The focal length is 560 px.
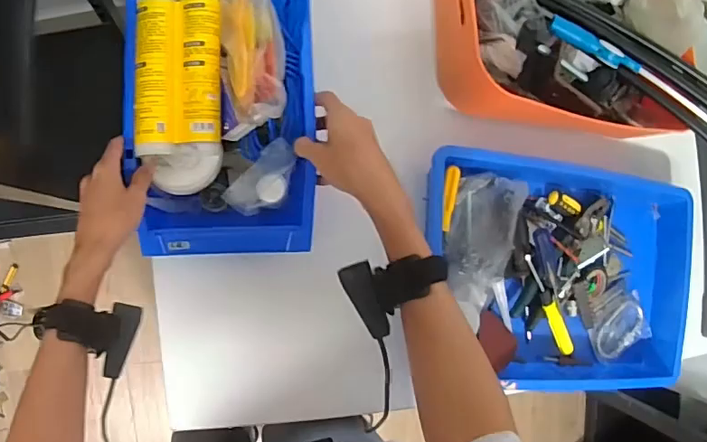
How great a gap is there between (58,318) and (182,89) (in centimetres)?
25.4

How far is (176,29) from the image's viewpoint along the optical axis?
0.53 m

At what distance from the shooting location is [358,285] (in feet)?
1.66

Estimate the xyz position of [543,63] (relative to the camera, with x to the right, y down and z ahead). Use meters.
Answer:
(0.238, -0.195, 0.640)

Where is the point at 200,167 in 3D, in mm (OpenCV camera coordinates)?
(-160, -58, 570)

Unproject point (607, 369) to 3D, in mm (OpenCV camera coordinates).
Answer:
(398, 211, 770)

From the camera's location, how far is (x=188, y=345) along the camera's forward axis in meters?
0.66

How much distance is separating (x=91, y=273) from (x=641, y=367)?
79.7 centimetres

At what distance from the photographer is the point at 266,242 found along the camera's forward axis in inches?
25.30

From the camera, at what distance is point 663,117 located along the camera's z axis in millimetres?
743

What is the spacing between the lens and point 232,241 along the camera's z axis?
637 mm

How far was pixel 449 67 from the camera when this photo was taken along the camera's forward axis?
68.6 cm

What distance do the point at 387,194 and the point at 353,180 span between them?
0.03m

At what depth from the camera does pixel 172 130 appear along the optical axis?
0.53m

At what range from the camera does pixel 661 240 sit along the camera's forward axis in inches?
31.05
